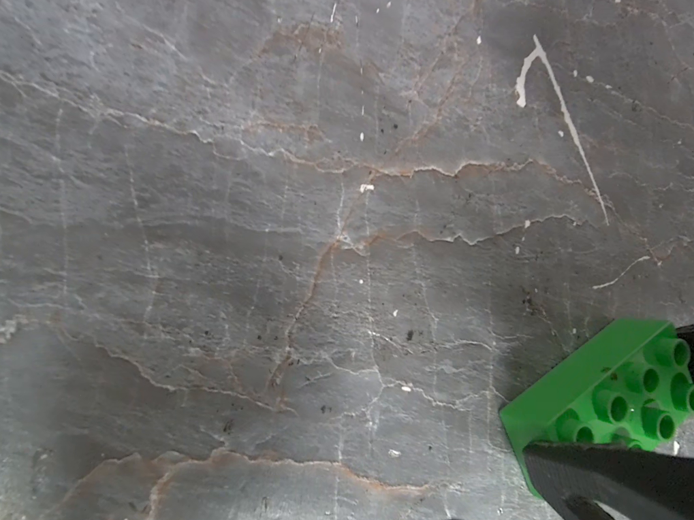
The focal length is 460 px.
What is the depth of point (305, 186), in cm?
13.2
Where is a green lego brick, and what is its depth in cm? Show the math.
Pixel: (620, 395)
Edges: (509, 437), (688, 362)
Span in pixels = sqrt((688 - 509)^2 + (437 - 362)^2) = 194 px
Real span: about 6.5 cm
Distance from the camera = focal length * real span / span in pixels = 460 * 6.5 / 194 = 15.4 cm
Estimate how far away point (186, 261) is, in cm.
12.1
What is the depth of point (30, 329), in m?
0.109
